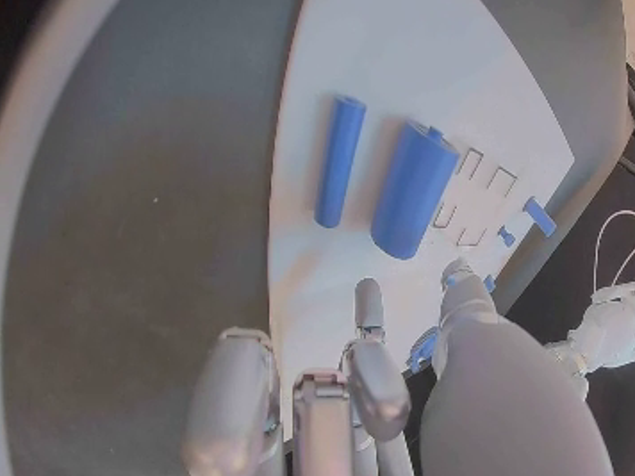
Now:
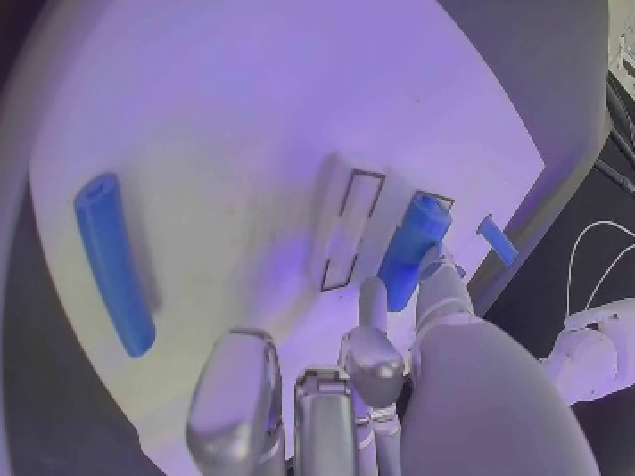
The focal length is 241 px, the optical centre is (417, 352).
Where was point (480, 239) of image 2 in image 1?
[525, 215]
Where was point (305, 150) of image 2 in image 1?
[444, 129]
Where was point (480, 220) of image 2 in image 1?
[525, 200]
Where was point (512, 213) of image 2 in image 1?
[549, 197]
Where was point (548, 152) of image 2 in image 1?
[577, 147]
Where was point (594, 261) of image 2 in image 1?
[619, 250]
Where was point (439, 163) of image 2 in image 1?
[506, 151]
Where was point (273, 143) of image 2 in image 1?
[431, 120]
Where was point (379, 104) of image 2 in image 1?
[482, 109]
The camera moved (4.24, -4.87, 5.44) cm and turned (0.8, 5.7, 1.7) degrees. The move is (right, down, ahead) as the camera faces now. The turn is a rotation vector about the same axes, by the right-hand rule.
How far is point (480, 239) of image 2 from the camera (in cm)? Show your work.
Match in image 1: (525, 215)
Lens distortion: too large to triangulate
Estimated depth ≈ 25.7 cm
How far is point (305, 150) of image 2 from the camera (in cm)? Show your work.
Match in image 1: (444, 129)
Lens distortion: too large to triangulate
Estimated depth ≈ 7.2 cm
